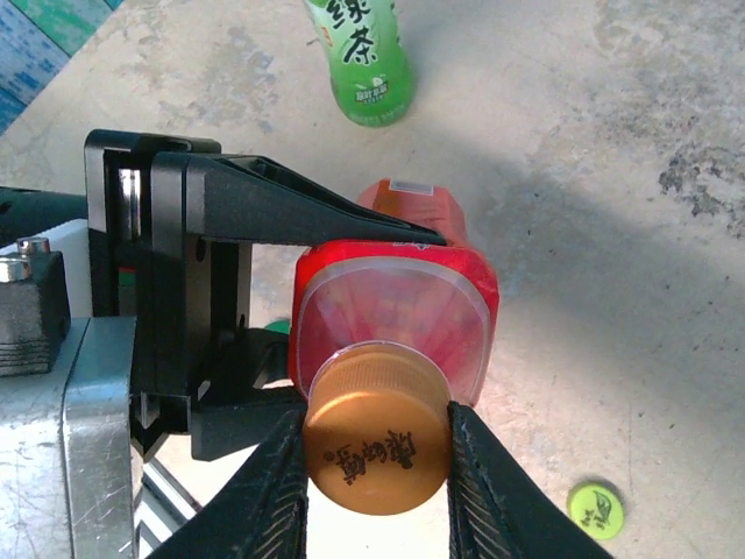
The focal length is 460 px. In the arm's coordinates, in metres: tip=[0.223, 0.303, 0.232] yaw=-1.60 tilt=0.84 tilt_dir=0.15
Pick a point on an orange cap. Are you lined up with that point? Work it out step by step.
Orange cap: at (378, 448)
Spot straight below the gripper: (379, 432)
Gap right in the picture ≈ 0.001 m
Gap up in the picture ≈ -0.003 m
Picture right, in the arm's axes = (cos(yaw), sin(yaw)) = (cos(-1.60), sin(-1.60)) = (-0.029, -1.000)
Picture up, in the arm's axes = (-sin(yaw), cos(yaw)) = (1.000, -0.029)
Move = gap right × picture right + gap up × picture up = 0.001 × (-0.029, -1.000) + (-0.003) × (1.000, -0.029) = (-0.003, -0.001) m
Target = tip + move = (0.223, 0.303) + (-0.003, -0.001) = (0.220, 0.302) m
Distance to move = √((-0.003)² + (-0.001)²) = 0.003 m
Lined up (within 0.02 m)? 0.003 < 0.02, so yes
